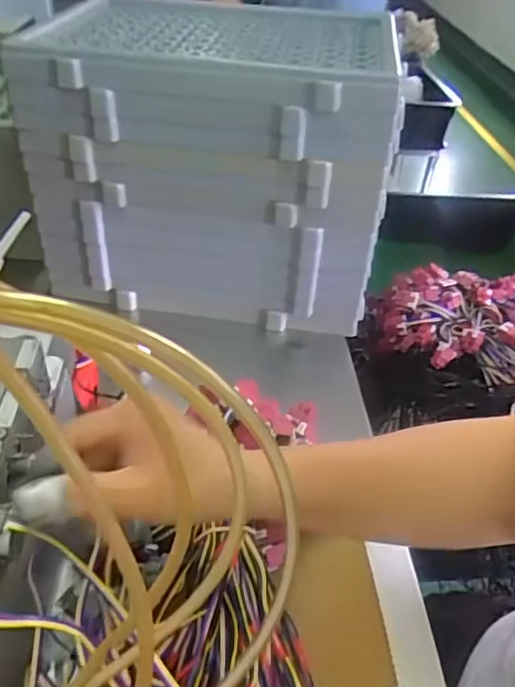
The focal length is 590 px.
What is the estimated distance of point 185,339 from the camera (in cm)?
79.1

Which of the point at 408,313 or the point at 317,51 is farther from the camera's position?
the point at 408,313

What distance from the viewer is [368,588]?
0.44 m

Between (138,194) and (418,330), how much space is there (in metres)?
0.42

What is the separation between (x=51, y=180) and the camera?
0.67 metres

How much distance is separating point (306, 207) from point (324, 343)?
7.53 inches

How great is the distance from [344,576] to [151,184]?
1.494ft

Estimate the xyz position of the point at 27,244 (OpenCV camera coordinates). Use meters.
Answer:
(-0.321, -0.137, 0.829)

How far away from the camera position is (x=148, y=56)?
22.76 inches

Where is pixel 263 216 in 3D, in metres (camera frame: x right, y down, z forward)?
(0.007, -0.142, 0.664)

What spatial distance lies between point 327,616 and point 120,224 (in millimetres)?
479

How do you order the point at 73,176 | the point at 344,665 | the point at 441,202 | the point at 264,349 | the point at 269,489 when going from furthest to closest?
the point at 441,202 > the point at 264,349 > the point at 73,176 > the point at 344,665 > the point at 269,489

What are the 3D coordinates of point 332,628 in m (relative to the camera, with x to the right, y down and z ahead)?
(0.056, 0.213, 0.437)

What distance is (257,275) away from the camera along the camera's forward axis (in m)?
0.71

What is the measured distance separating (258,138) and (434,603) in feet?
1.64

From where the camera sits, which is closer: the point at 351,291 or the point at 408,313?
the point at 351,291

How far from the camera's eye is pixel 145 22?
0.72 metres

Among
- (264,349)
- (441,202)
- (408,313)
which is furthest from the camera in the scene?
(441,202)

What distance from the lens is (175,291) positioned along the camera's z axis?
2.466ft

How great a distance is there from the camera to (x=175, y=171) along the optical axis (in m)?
0.65

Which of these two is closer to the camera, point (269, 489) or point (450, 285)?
point (269, 489)

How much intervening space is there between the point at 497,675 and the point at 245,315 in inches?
18.99

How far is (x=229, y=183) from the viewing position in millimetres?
642
